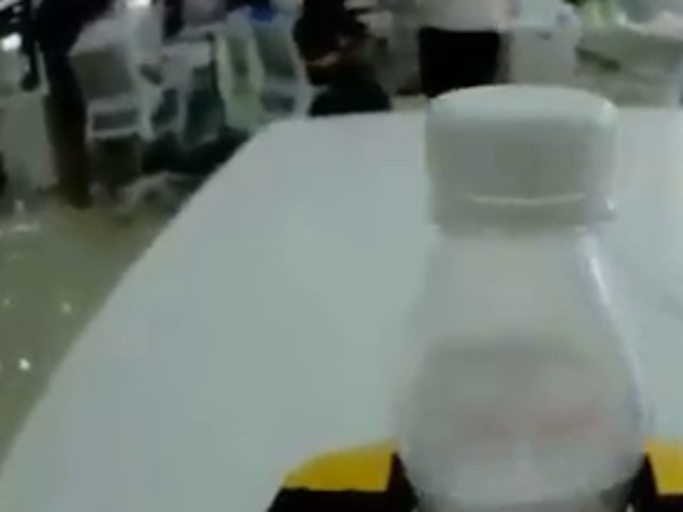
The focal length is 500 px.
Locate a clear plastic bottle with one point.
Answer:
[520, 365]

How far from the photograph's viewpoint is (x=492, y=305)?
0.238 ft

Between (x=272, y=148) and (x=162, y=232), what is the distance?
10.46 inches

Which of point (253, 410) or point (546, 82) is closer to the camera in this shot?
point (253, 410)

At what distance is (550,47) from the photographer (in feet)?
8.161

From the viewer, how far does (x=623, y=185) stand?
0.451 metres

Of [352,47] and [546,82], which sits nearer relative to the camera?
[352,47]

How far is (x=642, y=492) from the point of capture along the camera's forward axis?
7.6 centimetres

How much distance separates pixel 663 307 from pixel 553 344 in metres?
0.270

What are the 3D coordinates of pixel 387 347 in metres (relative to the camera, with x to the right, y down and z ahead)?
(0.026, 0.055, 0.298)

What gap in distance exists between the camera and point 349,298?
352 millimetres

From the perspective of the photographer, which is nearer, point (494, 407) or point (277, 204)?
point (494, 407)

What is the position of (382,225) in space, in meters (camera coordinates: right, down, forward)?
(0.036, -0.027, 0.443)

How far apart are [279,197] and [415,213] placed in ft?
0.530

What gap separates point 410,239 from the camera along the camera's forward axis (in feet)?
1.350

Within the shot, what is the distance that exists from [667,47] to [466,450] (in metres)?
3.042

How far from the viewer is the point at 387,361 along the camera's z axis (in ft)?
0.938

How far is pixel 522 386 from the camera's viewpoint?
0.242ft
